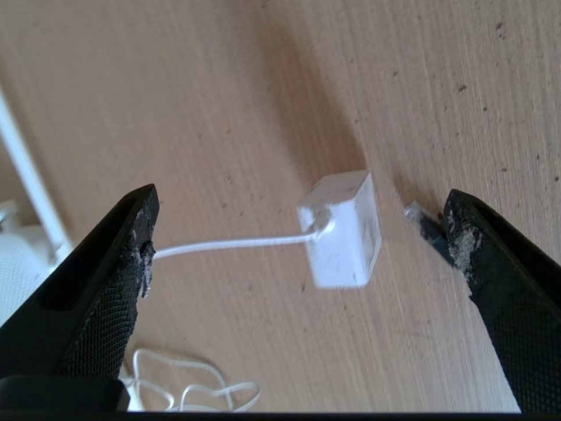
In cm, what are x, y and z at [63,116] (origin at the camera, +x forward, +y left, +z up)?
(29.8, 17.4, 7.5)

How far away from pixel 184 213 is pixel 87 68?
12.5cm

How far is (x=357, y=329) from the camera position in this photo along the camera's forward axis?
0.879 feet

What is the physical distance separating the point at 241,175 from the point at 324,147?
0.06 metres

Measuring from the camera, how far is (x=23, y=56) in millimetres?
290

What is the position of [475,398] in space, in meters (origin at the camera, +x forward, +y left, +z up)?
(0.253, -0.130, -0.126)

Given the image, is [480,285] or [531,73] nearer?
[480,285]

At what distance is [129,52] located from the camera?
0.26 meters

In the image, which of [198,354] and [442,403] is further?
[198,354]

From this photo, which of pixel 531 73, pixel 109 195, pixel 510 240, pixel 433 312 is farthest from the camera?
pixel 109 195

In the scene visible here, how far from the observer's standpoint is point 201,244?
0.29 meters

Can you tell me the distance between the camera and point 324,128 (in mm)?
228

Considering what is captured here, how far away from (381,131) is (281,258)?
0.11 m

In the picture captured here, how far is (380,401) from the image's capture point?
0.926 ft

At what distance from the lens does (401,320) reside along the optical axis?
9.95 inches

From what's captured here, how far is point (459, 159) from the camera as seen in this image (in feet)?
0.68

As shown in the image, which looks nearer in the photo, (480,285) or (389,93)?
(480,285)

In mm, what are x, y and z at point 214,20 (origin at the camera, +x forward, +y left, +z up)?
(228, 40, 114)

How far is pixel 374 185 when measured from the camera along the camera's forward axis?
228 mm

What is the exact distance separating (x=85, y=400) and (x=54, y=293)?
0.03 meters

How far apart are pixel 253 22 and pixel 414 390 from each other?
26.5 cm

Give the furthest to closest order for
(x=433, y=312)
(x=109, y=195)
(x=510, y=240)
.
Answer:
1. (x=109, y=195)
2. (x=433, y=312)
3. (x=510, y=240)

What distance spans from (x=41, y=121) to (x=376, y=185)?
0.27m
